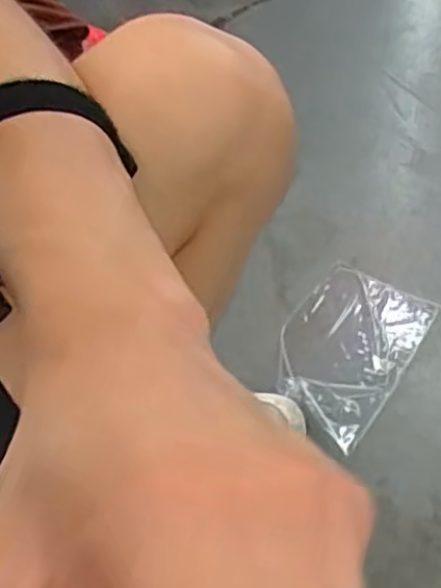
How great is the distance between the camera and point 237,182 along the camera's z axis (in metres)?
0.358

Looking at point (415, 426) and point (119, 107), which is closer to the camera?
point (119, 107)

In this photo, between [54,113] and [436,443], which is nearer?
[54,113]

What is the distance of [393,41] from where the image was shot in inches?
40.42

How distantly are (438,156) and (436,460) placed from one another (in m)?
0.432

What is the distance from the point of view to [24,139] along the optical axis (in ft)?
0.881

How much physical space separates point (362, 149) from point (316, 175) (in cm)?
7.9

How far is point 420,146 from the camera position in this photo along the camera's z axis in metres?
0.935

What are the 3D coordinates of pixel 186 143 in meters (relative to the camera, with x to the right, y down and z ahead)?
(-0.016, -0.074, 0.338)

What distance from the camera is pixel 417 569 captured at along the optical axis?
25.80 inches

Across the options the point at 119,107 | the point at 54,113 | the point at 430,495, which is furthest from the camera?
the point at 430,495

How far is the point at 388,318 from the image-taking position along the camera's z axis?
80.3 centimetres

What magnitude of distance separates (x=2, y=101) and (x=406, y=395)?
0.597 metres

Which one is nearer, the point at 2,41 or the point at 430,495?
the point at 2,41

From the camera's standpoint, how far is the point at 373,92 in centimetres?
98.5

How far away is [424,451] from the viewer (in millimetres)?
722

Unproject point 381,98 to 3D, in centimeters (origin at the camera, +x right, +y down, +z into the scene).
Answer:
(23.6, -28.8, 97.5)

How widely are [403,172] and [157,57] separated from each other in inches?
25.48

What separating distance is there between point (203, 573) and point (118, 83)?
0.266 metres

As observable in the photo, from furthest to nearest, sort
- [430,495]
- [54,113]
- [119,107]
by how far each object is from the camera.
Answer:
[430,495]
[119,107]
[54,113]

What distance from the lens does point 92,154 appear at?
27.7 centimetres

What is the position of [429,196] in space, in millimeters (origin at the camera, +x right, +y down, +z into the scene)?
(278, -131, 883)
